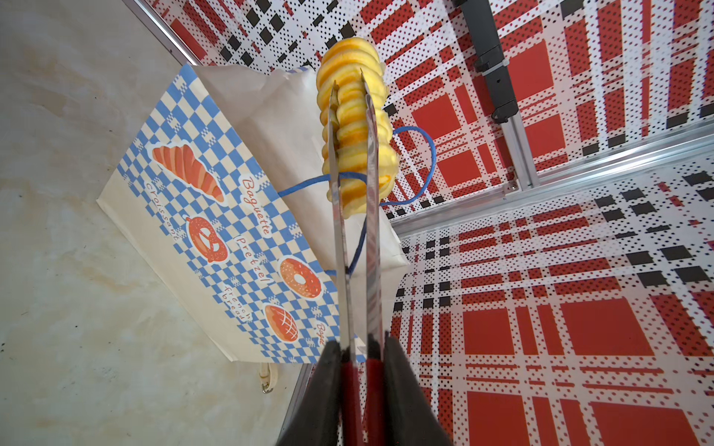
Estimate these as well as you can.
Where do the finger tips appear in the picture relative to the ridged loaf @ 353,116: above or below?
In the picture, the finger tips are below the ridged loaf @ 353,116.
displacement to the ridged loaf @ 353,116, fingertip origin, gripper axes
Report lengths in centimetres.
The gripper-frame move from the fingertips to the ridged loaf @ 353,116 is 0.3 cm to the left, 7.1 cm up and 9.5 cm forward.
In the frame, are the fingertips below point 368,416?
No.
